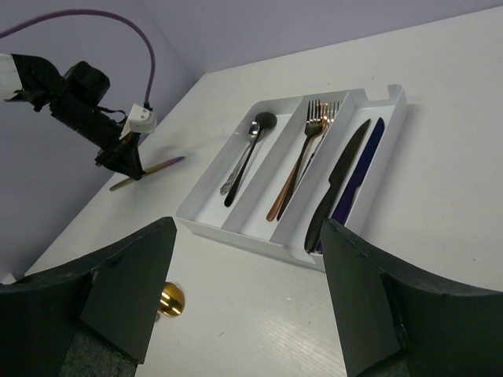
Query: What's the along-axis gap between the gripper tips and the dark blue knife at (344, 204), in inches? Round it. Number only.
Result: 5
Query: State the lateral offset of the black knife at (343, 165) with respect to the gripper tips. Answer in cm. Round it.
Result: right: 11
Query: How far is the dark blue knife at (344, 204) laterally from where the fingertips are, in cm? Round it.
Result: right: 10
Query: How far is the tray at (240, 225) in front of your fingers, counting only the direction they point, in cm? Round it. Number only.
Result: 14
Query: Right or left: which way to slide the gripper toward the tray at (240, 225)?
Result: left
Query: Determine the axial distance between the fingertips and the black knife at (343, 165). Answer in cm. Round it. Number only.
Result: 19
